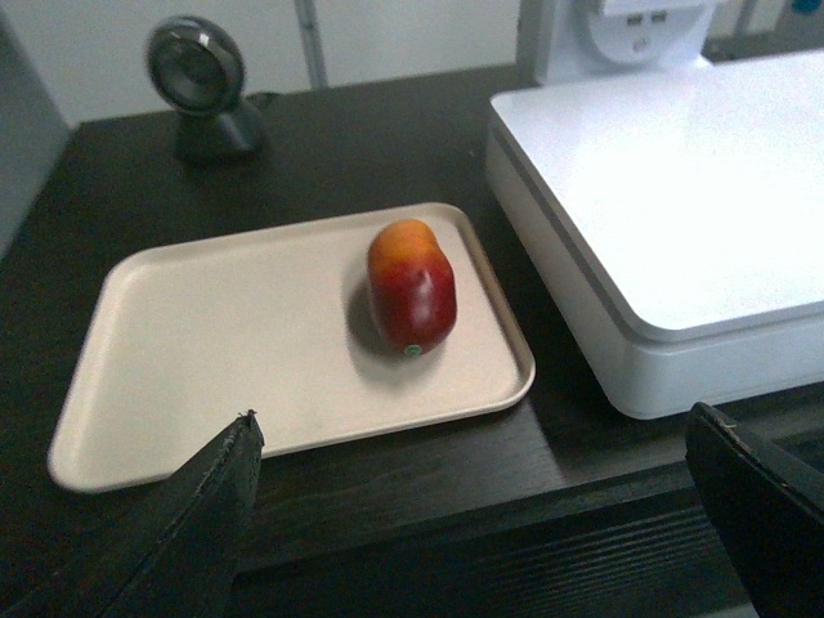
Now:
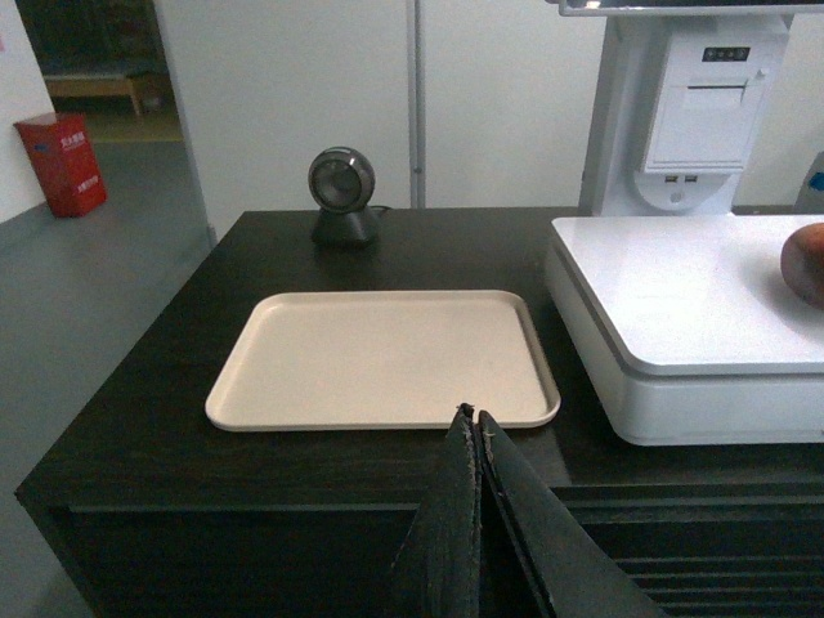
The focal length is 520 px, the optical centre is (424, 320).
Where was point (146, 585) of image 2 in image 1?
out of view
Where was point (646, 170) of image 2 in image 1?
[606, 11]
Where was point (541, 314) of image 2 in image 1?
[487, 228]
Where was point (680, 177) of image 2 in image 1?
[645, 16]
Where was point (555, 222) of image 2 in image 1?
[495, 101]
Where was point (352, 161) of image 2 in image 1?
[204, 40]
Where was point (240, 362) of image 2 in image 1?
[98, 370]
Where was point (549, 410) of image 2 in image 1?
[523, 379]
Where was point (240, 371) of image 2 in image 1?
[100, 384]
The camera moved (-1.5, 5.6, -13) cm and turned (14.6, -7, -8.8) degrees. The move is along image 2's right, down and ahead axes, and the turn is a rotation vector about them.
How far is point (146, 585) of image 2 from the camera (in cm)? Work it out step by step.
Same point in image 1: out of view, so can't triangulate
Estimated depth ≈ 42.8 cm
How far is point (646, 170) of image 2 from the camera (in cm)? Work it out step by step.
Same point in image 1: (606, 11)
Lens distortion: small
With the camera's turn undone = (606, 11) rotated by (-14.6, 7, 8.8) degrees = (692, 191)
Disparity in x = 692 - 646 = 46 px
Pixels from centre = 692 - 424 = 268 px
Depth = (focal length × move right - pixels from centre × move ahead) / disparity = (520 × (-1.5) - 268 × (-13)) / 46 = (-780 - (-3484)) / 46 = 2704 / 46 = 58.8 cm
